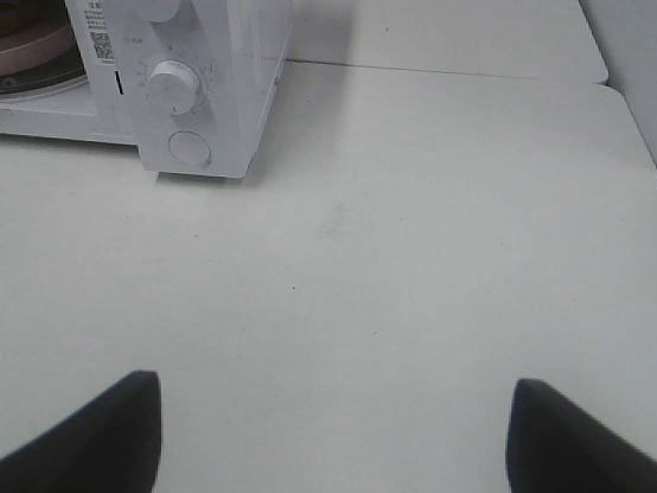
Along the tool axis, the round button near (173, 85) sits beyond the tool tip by 36.9 centimetres.
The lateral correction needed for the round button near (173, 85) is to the left.
